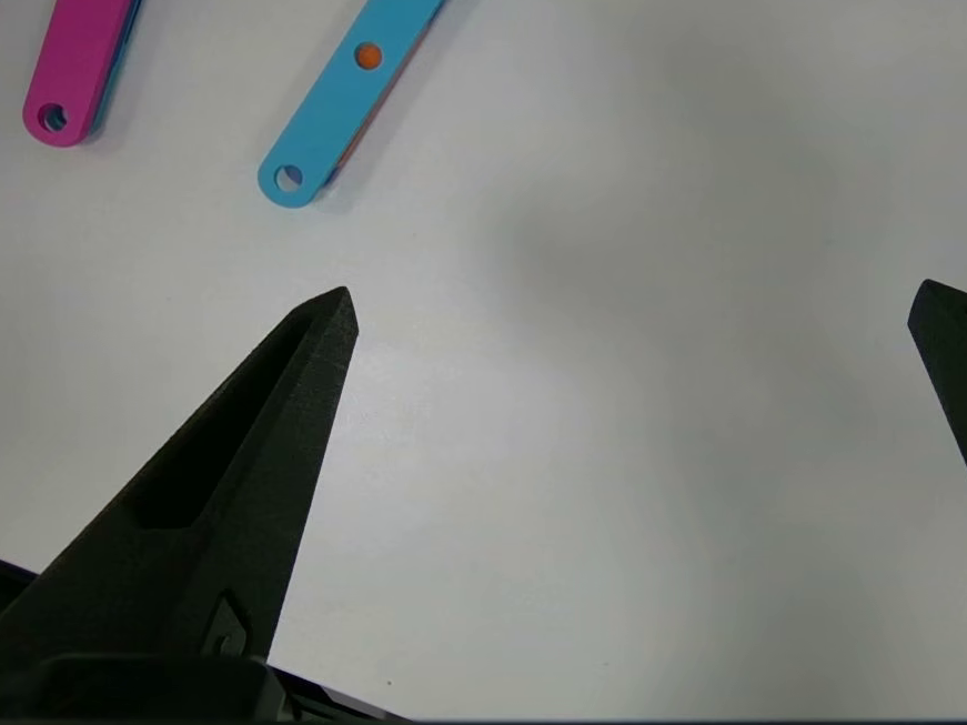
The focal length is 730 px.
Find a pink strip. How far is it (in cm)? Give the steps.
Pixel: (81, 43)
Edge pixels: (50, 21), (120, 43)
Size in pixels = √((120 - 50)² + (43 - 21)²) = 73 px
Physical size ≈ 2.3 cm
Depth = focal length × physical size / size in pixels = 730 × 2.3 / 73 = 23.0 cm
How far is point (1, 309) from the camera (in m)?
0.26
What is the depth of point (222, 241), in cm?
26.1
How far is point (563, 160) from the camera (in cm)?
26.9
